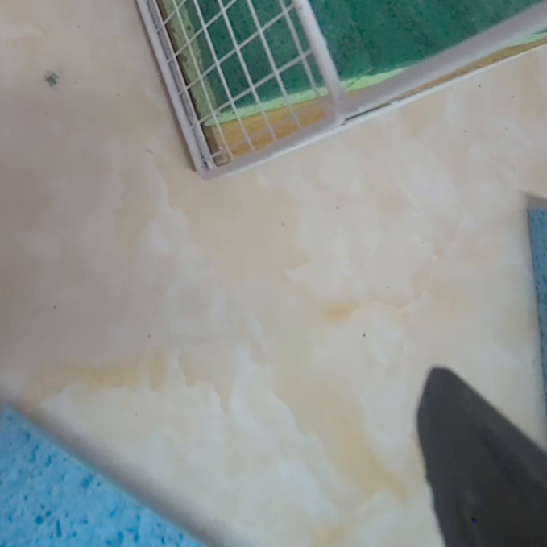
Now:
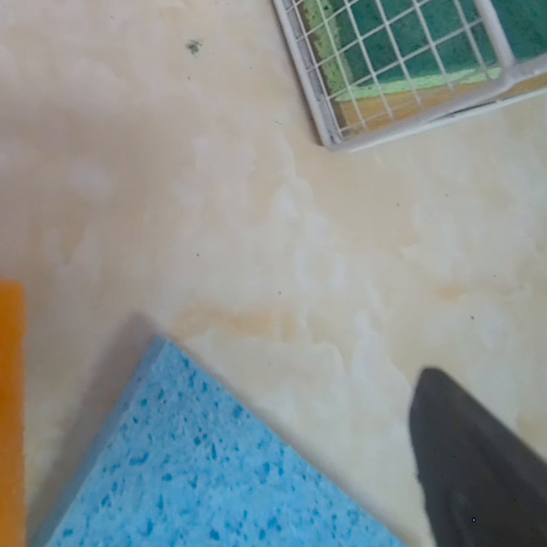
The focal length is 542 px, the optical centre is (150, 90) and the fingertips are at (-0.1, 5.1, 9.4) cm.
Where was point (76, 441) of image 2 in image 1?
out of view
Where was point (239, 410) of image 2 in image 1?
[89, 479]
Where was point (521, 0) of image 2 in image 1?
out of view
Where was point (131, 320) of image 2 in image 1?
out of view
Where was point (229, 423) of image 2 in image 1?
[77, 495]
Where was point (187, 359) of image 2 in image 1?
[29, 431]
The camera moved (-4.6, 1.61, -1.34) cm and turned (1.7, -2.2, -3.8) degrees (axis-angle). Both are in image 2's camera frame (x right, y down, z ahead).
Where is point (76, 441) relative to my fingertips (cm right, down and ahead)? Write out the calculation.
Same point in image 1: out of view, so can't triangulate
Depth by eye ≈ 16.1 cm
Right of the camera ≈ -2.2 cm
Down from the camera ≈ 9.8 cm
From the fingertips = (right, down, depth) - fingertips = (-2.2, 9.8, 16.1) - (-0.1, 5.1, 9.4) = (-2.1, 4.7, 6.7) cm
Would closing now pinch that exact spot? no
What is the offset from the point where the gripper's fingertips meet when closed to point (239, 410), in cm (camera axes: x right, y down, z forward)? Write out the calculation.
Same point in image 1: (89, 479)
Lens distortion: small
Corrected for the turn = (89, 479) rotated by (-1.7, 2.2, 3.8) degrees = (82, 498)
Disparity in x = 82 - 239 = -157 px
Pixels from centre = 82 - 150 = -68 px
Depth = (focal length * move right - pixels from centre * move ahead) / disparity = (542 * (-4.6) - (-68) * (-1.34)) / (-157) = (-2493.2 - 91.12) / (-157) = -2584.32 / (-157) = 16.5 cm
Right of the camera ≈ 2.7 cm
Down from the camera ≈ 9.2 cm
From the fingertips = (right, down, depth) - fingertips = (2.7, 9.2, 16.5) - (-0.1, 5.1, 9.4) = (2.8, 4.1, 7.1) cm
Would closing now pinch that exact spot? no
